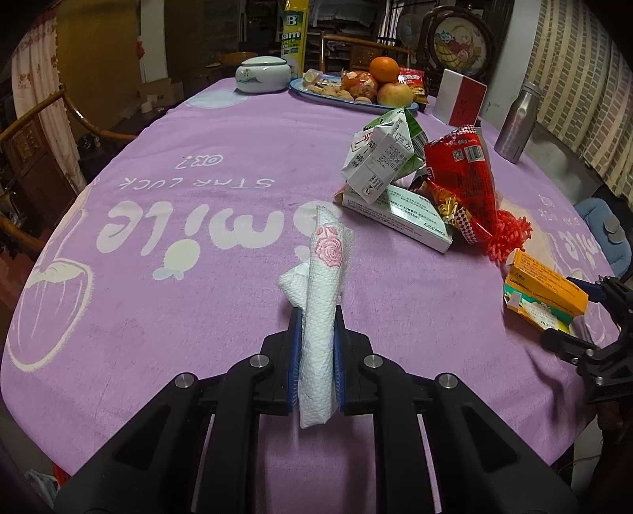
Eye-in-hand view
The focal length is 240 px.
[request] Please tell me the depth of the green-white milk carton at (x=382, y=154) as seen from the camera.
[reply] 160 millimeters
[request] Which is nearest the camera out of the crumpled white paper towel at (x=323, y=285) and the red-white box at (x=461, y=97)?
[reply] the crumpled white paper towel
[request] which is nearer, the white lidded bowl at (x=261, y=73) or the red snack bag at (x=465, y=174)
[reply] the red snack bag
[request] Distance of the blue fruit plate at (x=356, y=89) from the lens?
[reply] 440 millimeters
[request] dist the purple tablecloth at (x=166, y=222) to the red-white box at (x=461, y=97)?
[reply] 636 millimeters
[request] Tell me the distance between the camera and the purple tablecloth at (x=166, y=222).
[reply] 189 millimeters
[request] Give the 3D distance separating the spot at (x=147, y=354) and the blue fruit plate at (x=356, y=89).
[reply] 565 millimeters
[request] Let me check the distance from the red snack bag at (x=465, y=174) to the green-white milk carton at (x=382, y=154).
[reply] 90 millimeters
